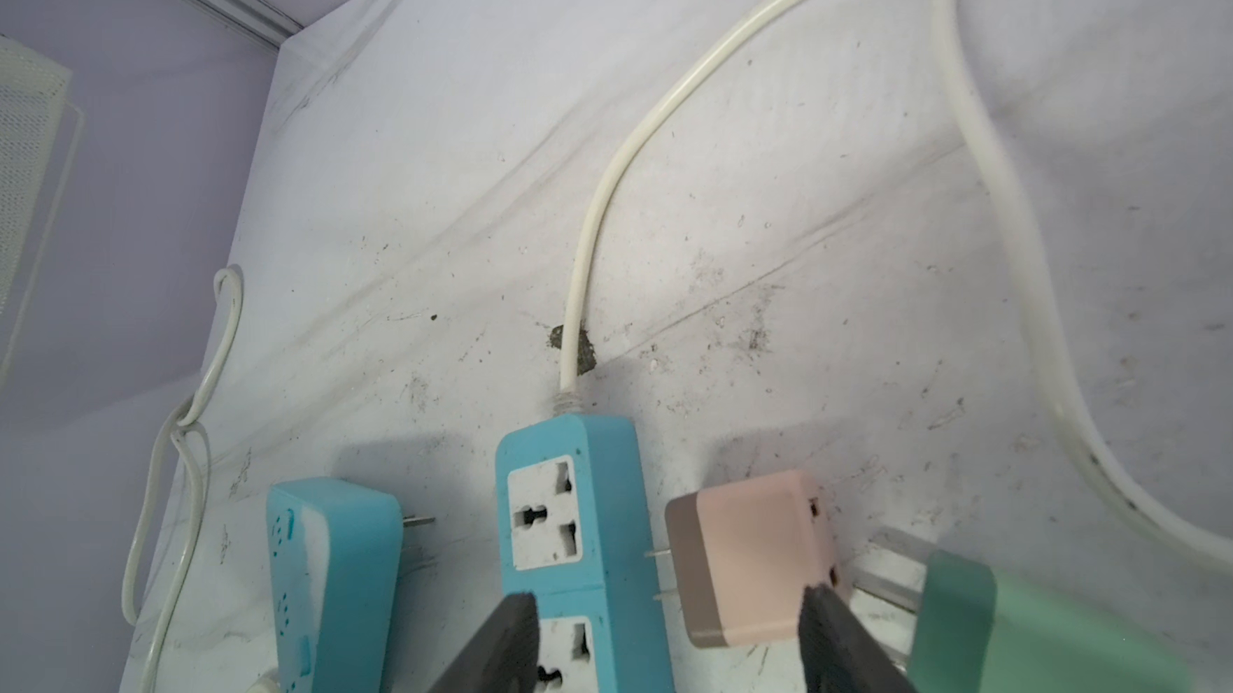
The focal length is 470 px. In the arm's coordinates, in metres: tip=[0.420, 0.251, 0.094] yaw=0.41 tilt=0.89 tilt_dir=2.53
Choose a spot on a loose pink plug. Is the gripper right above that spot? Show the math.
Loose pink plug: pixel (756, 556)
Spot straight below the gripper: (751, 574)
Offset right in the image ≈ 0.002 m
Offset up in the image ≈ 0.005 m
Image right, in the arm's axes = (cos(yaw), sin(yaw)) = (cos(0.41), sin(0.41)) = (0.917, 0.399)
Image up, in the arm's axes = (-sin(yaw), cos(yaw)) = (-0.399, 0.917)
Move = offset right × image right + offset up × image up = 0.002 × (0.917, 0.399) + 0.005 × (-0.399, 0.917) = (0.000, 0.005) m
Goal = tip + move = (0.420, 0.251) + (0.000, 0.005) = (0.420, 0.256) m
Distance to move = √(0.000² + 0.005²) = 0.005 m
Lined up (within 0.02 m)? 0.005 < 0.02, so yes
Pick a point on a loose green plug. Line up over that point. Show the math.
Loose green plug: pixel (1047, 665)
Spot straight below the gripper: (751, 574)
Offset right in the image ≈ 0.065 m
Offset up in the image ≈ -0.012 m
Image right, in the arm's axes = (cos(yaw), sin(yaw)) = (cos(0.41), sin(0.41)) = (0.917, 0.399)
Image up, in the arm's axes = (-sin(yaw), cos(yaw)) = (-0.399, 0.917)
Move = offset right × image right + offset up × image up = 0.065 × (0.917, 0.399) + (-0.012) × (-0.399, 0.917) = (0.064, 0.015) m
Goal = tip + move = (0.420, 0.251) + (0.064, 0.015) = (0.484, 0.266) m
Distance to move = √(0.064² + 0.015²) = 0.066 m
Lined up already (within 0.02 m)? 0.066 ≥ 0.02, so no
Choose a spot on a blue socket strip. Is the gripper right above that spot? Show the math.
Blue socket strip: pixel (614, 520)
Spot straight below the gripper: (751, 574)
Offset right in the image ≈ -0.052 m
Offset up in the image ≈ 0.012 m
Image right, in the arm's axes = (cos(yaw), sin(yaw)) = (cos(0.41), sin(0.41)) = (0.917, 0.399)
Image up, in the arm's axes = (-sin(yaw), cos(yaw)) = (-0.399, 0.917)
Move = offset right × image right + offset up × image up = -0.052 × (0.917, 0.399) + 0.012 × (-0.399, 0.917) = (-0.052, -0.010) m
Goal = tip + move = (0.420, 0.251) + (-0.052, -0.010) = (0.368, 0.241) m
Distance to move = √((-0.052)² + (-0.010)²) = 0.053 m
Lined up (within 0.02 m)? 0.053 ≥ 0.02, so no
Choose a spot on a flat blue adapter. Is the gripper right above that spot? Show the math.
Flat blue adapter: pixel (327, 594)
Spot straight below the gripper: (751, 574)
Offset right in the image ≈ -0.190 m
Offset up in the image ≈ -0.021 m
Image right, in the arm's axes = (cos(yaw), sin(yaw)) = (cos(0.41), sin(0.41)) = (0.917, 0.399)
Image up, in the arm's axes = (-sin(yaw), cos(yaw)) = (-0.399, 0.917)
Move = offset right × image right + offset up × image up = -0.190 × (0.917, 0.399) + (-0.021) × (-0.399, 0.917) = (-0.166, -0.095) m
Goal = tip + move = (0.420, 0.251) + (-0.166, -0.095) = (0.254, 0.156) m
Distance to move = √((-0.166)² + (-0.095)²) = 0.191 m
Lined up (within 0.02 m)? 0.191 ≥ 0.02, so no
